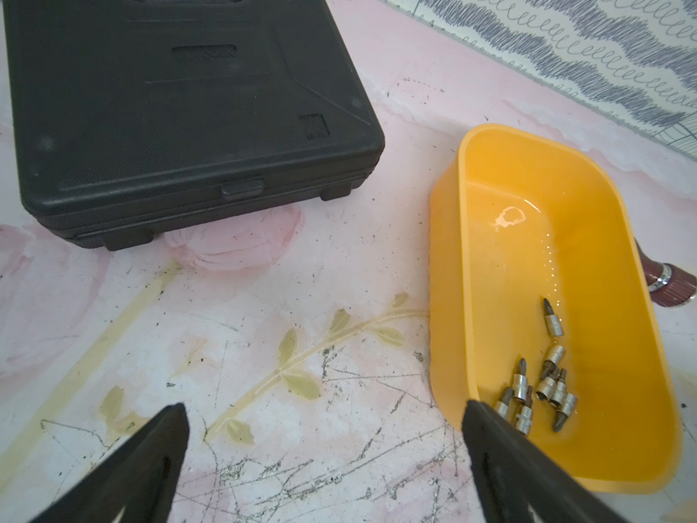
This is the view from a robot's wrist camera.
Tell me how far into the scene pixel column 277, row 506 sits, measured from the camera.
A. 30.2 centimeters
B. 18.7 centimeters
B.
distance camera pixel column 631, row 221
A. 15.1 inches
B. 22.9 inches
A.
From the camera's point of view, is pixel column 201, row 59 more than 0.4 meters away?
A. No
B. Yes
A.
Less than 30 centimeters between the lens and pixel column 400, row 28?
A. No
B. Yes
A.
